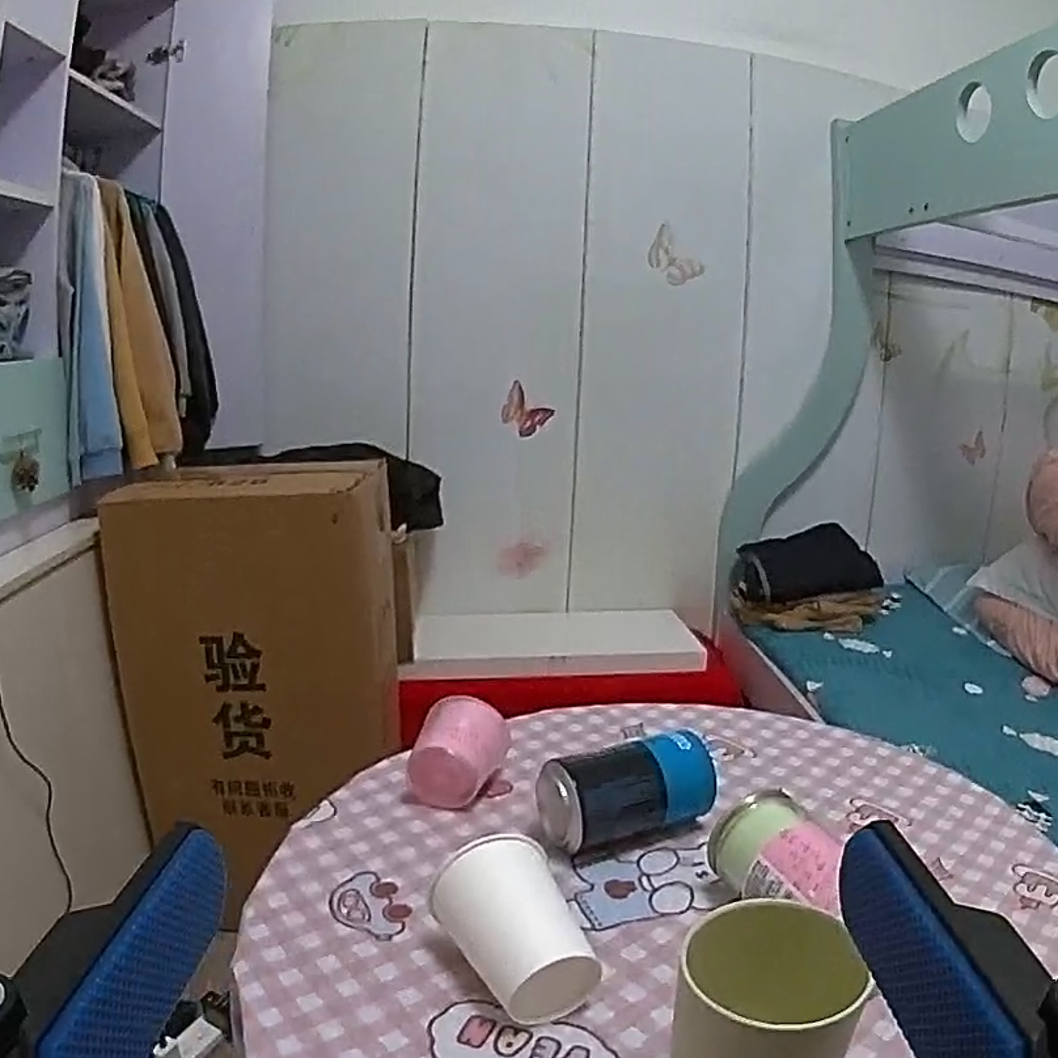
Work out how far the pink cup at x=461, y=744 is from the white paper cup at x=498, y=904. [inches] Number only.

7.7

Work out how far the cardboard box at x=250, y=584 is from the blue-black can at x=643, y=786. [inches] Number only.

33.3

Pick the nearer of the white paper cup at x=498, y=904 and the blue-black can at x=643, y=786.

white paper cup

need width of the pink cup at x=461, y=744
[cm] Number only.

6.3

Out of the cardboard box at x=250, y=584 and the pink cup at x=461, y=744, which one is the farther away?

cardboard box

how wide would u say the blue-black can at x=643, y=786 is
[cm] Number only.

6.2

